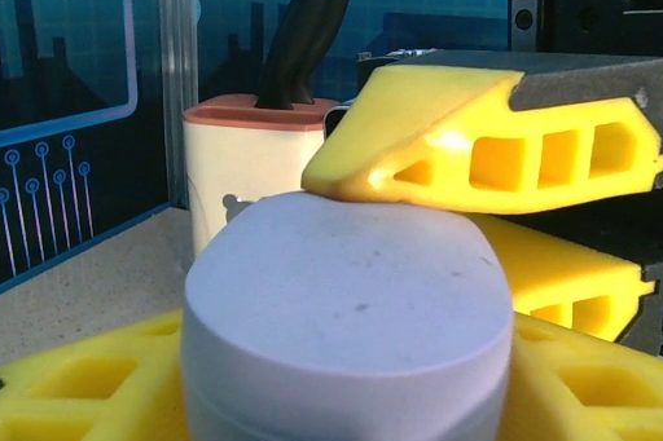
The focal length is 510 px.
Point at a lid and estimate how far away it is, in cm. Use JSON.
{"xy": [343, 321], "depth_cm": 5.1}
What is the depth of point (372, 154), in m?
0.082
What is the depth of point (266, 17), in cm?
70.6
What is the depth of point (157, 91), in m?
0.746
